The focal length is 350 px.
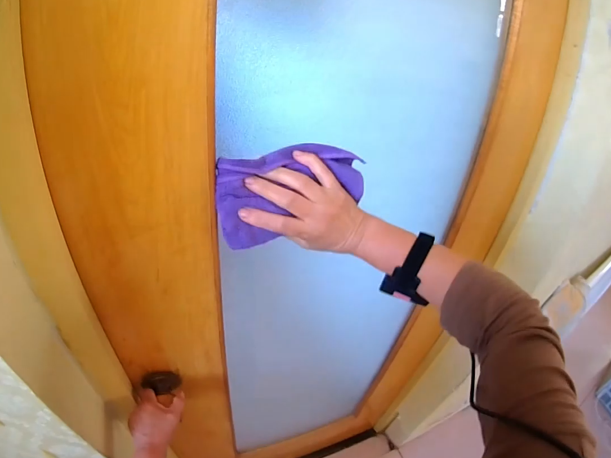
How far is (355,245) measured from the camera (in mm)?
407

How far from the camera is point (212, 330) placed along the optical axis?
482 mm

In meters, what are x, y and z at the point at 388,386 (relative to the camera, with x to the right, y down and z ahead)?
(0.320, 0.589, 1.182)

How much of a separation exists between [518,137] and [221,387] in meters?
0.715

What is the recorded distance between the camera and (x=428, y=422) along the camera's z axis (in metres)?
1.204

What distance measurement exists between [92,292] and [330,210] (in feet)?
0.982

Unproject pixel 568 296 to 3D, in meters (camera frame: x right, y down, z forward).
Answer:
(0.784, 0.202, 0.798)

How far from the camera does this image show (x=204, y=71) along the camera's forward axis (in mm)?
271

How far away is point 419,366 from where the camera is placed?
1.098 metres

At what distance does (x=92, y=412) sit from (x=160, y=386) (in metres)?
0.132

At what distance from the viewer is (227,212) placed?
1.133 feet

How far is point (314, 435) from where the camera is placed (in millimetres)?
1094

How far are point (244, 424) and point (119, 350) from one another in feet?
4.092

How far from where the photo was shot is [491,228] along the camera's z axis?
67.2 centimetres

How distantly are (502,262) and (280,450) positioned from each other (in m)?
0.946

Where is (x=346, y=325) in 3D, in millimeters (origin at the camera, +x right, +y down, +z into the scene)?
(129, 296, 1033)

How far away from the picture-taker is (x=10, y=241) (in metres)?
0.235
